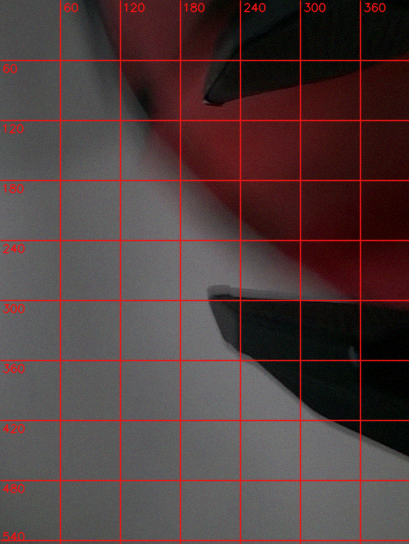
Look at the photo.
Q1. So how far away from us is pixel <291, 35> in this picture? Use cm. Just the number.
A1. 7.3

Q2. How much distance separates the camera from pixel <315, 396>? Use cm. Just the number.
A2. 7.1

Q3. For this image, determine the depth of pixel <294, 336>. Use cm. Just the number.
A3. 7.2

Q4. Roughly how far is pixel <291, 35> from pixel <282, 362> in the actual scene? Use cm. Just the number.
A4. 5.2

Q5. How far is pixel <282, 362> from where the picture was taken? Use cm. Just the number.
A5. 7.5

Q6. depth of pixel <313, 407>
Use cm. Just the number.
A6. 7.2

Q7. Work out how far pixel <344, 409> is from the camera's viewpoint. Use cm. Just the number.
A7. 6.7

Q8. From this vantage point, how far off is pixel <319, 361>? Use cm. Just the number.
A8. 6.8

